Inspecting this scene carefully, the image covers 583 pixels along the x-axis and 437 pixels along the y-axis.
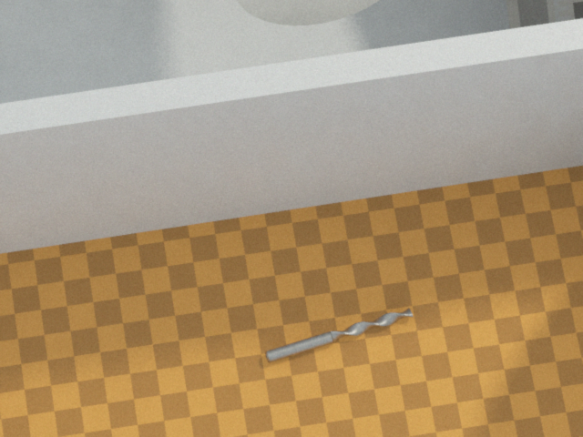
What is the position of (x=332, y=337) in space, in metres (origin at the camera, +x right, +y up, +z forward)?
(0.015, -0.043, 0.845)

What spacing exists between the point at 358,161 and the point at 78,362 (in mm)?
126

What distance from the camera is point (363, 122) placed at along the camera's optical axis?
2.590 ft

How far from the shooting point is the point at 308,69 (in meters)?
0.754

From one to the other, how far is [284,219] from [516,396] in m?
0.108

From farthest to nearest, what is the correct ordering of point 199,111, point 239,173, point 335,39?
point 335,39 → point 239,173 → point 199,111

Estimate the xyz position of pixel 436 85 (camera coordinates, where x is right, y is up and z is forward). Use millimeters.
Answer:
(48, 44, 768)

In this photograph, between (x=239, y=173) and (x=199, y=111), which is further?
(x=239, y=173)

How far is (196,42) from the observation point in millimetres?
882

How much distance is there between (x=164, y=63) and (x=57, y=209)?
8.8 cm

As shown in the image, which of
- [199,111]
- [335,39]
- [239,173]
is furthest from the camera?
[335,39]

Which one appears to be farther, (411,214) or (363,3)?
(411,214)

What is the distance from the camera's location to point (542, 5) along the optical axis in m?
0.822

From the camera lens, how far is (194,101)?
74.9 cm

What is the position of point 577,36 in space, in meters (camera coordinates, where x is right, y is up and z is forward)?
(0.094, 0.060, 0.760)

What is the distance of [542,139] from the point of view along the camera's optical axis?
0.838 metres

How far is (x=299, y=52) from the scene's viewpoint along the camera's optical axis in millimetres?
882

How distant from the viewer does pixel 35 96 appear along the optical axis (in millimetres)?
873

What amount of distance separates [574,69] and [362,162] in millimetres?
92

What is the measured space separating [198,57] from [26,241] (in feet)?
0.323

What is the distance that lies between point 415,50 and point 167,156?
95mm

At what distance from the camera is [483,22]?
88.8 cm

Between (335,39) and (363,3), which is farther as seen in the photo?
(335,39)
